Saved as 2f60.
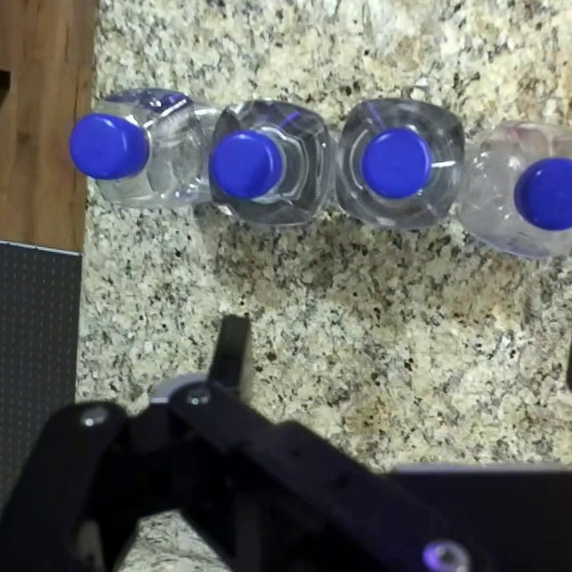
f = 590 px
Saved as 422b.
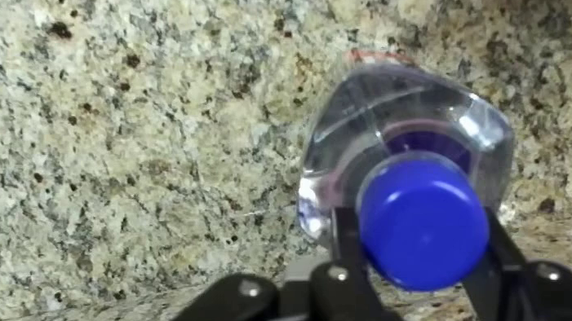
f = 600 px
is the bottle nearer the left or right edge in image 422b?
right

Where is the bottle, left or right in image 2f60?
right

